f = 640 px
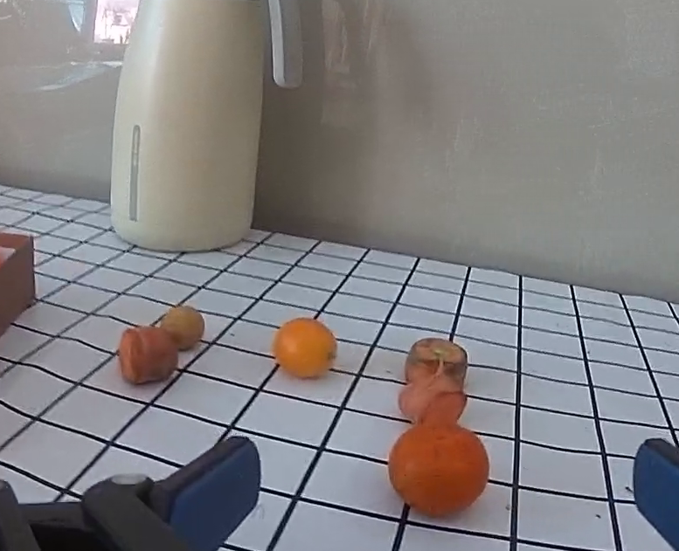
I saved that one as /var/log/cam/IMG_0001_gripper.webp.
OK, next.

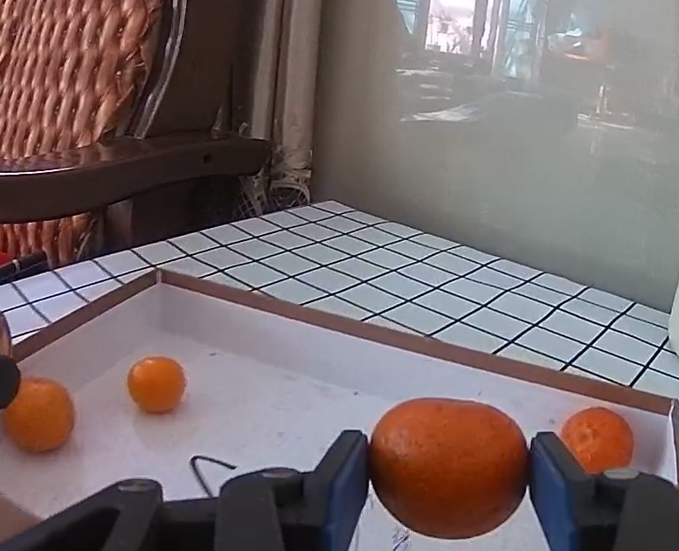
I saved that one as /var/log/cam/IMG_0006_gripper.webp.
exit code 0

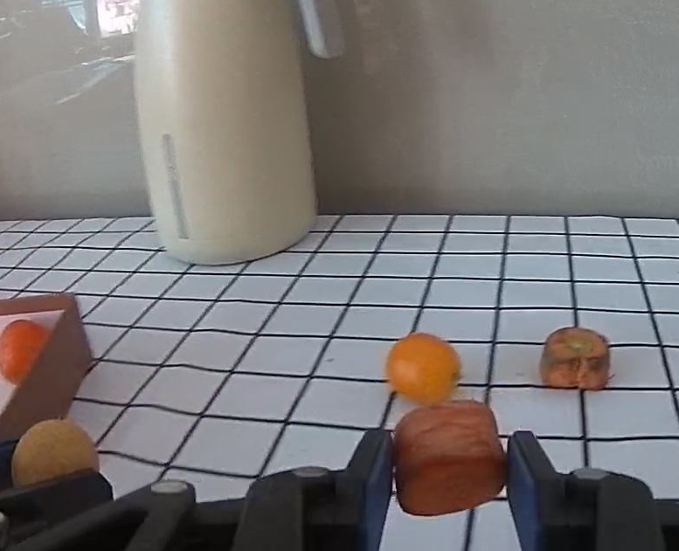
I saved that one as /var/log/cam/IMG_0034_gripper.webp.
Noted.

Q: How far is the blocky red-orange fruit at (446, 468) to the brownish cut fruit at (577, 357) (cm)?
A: 18.5
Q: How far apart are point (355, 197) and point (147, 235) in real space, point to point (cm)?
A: 19.1
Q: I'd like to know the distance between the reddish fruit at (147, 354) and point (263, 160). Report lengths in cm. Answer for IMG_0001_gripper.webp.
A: 34.4
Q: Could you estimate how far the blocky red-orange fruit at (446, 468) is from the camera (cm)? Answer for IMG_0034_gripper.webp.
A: 13.2
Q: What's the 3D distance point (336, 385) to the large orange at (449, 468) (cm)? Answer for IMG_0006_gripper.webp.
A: 26.1
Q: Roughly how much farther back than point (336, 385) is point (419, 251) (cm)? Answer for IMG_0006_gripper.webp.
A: 24.2
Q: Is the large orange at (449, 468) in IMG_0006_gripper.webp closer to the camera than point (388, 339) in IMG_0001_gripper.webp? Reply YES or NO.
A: YES
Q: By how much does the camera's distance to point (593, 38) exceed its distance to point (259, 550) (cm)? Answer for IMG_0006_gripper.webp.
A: 47.6
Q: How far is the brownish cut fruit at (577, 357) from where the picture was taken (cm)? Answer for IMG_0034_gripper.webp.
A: 29.3
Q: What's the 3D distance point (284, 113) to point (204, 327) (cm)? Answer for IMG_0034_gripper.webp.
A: 16.7
